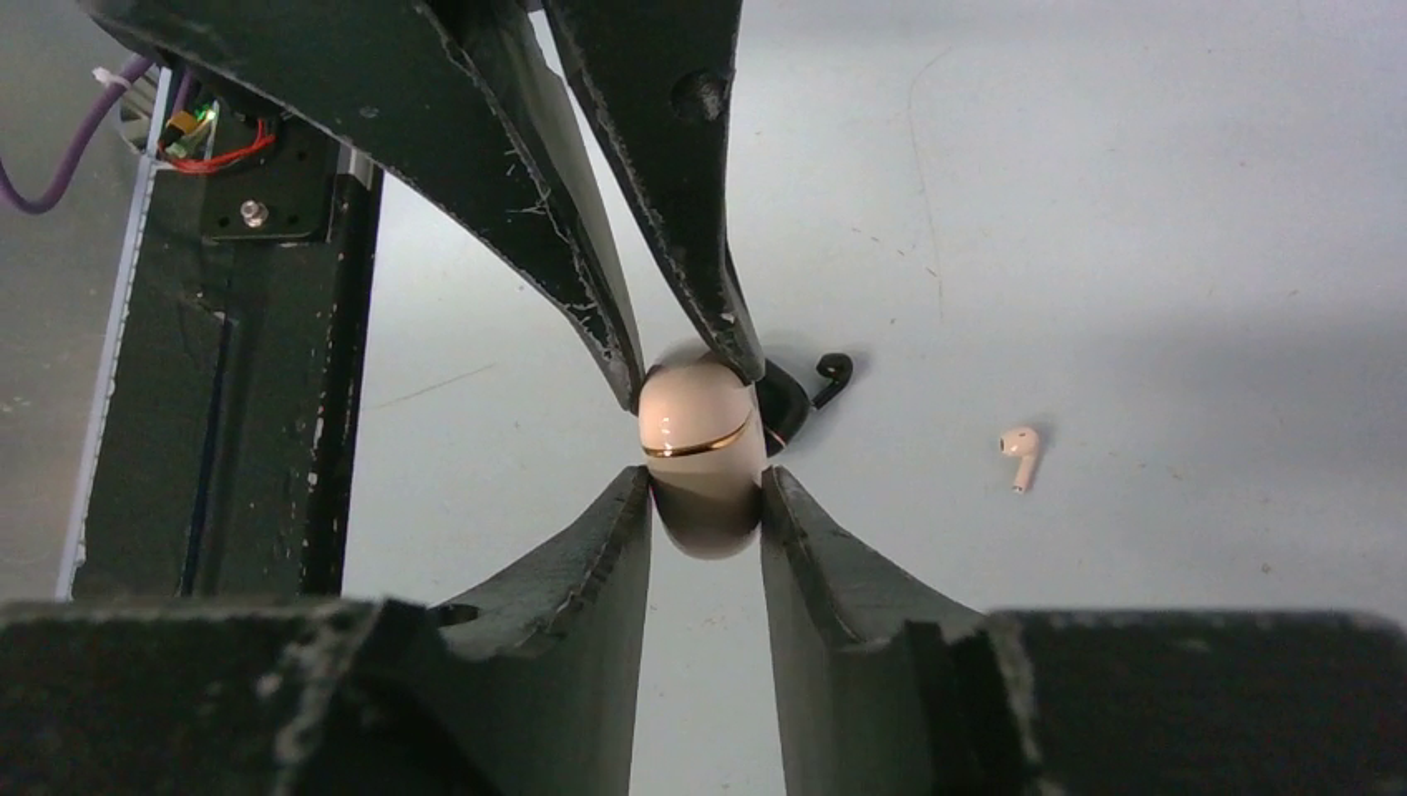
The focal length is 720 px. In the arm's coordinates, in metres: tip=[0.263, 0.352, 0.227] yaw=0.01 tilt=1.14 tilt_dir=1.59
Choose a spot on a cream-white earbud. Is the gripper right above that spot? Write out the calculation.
Cream-white earbud: at (1017, 443)
Spot straight below the gripper: (707, 482)
Error right in the image ≈ 0.147 m
Error up in the image ≈ 0.046 m
Image right, in the arm's axes = (cos(yaw), sin(yaw)) = (cos(0.01), sin(0.01)) = (1.000, 0.010)
Image up, in the arm's axes = (-sin(yaw), cos(yaw)) = (-0.010, 1.000)
Move = error right × image right + error up × image up = 0.147 × (1.000, 0.010) + 0.046 × (-0.010, 1.000) = (0.147, 0.047) m
Target = tip + move = (0.263, 0.352) + (0.147, 0.047) = (0.410, 0.399) m
Distance to move = √(0.147² + 0.047²) = 0.154 m
Lined up (within 0.02 m)? 0.154 ≥ 0.02, so no
